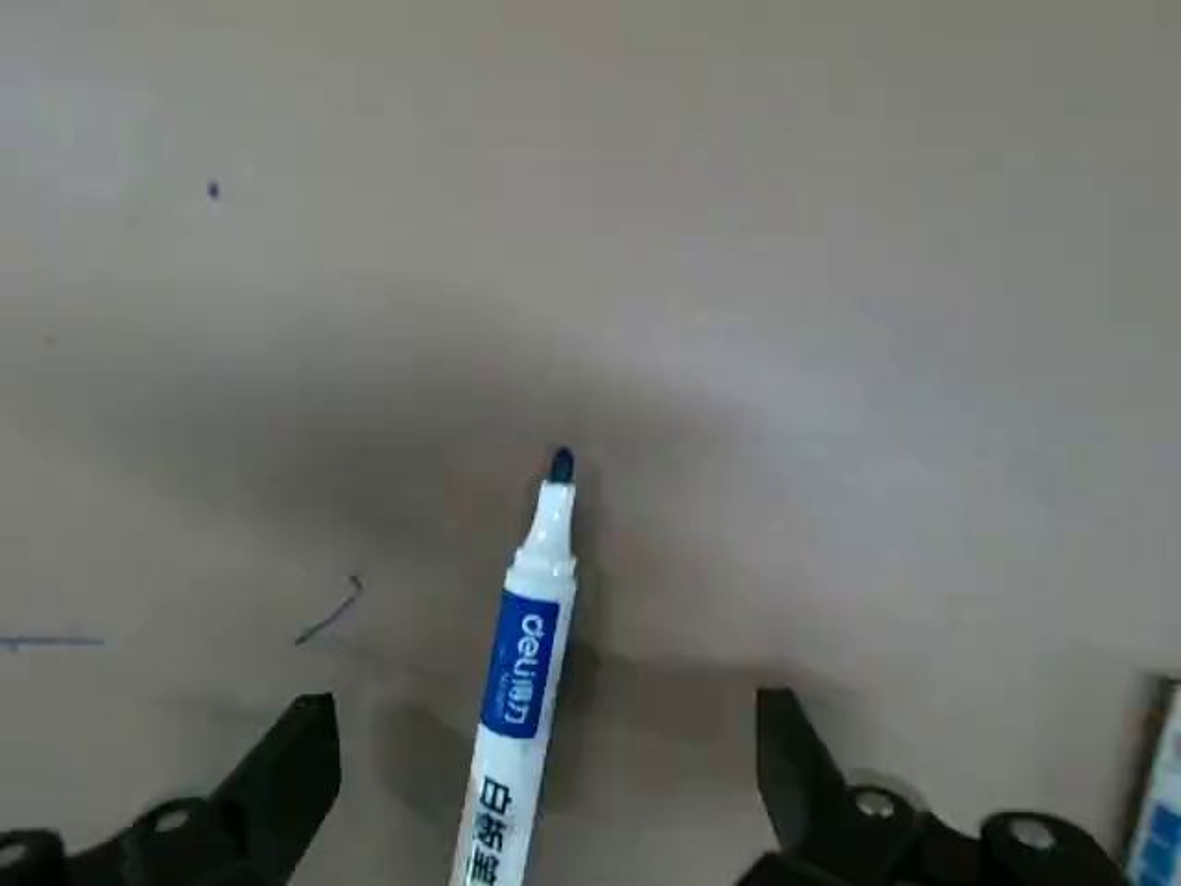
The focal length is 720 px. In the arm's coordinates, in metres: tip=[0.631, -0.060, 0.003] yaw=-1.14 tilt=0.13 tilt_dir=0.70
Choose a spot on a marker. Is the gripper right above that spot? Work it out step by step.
Marker: at (524, 654)
Spot straight below the gripper: (553, 696)
Offset right in the picture ≈ -0.005 m
Offset up in the picture ≈ 0.013 m
Picture right, in the arm's axes = (cos(yaw), sin(yaw)) = (cos(-1.14), sin(-1.14)) = (0.418, -0.909)
Picture up, in the arm's axes = (-sin(yaw), cos(yaw)) = (0.909, 0.418)
Move = offset right * picture right + offset up * picture up = -0.005 * (0.418, -0.909) + 0.013 * (0.909, 0.418) = (0.010, 0.010) m
New position = tip + move = (0.631, -0.060) + (0.010, 0.010) = (0.641, -0.050) m
Distance to move = sqrt(0.010^2 + 0.010^2) = 0.014 m
Lined up (within 0.02 m)? 0.014 < 0.02, so yes
